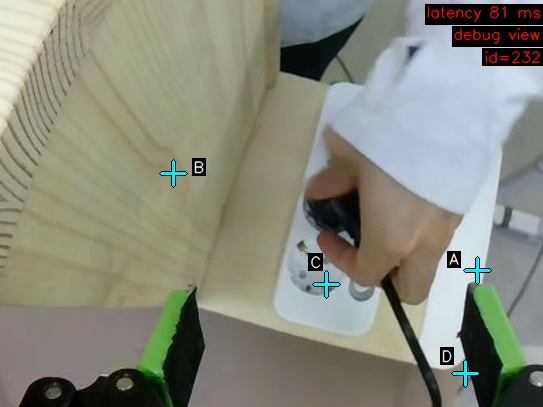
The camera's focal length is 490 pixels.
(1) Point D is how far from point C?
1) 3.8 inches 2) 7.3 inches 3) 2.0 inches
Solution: 2)
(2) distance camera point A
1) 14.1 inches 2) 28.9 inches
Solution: 1)
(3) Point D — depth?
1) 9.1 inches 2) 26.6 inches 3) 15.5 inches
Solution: 3)
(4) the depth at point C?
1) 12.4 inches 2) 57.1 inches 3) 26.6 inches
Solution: 1)
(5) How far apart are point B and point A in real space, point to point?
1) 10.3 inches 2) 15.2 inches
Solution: 1)
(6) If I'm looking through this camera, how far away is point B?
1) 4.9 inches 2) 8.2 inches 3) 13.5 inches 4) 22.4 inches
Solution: 2)
